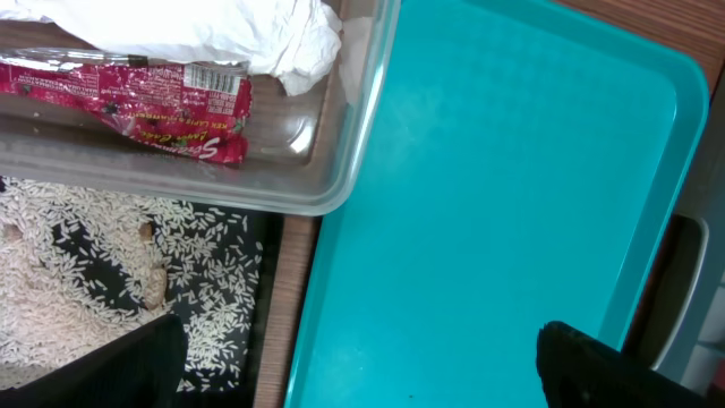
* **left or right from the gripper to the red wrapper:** left
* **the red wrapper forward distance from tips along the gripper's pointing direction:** 15.9 cm
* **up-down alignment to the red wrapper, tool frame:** up 2.8 cm
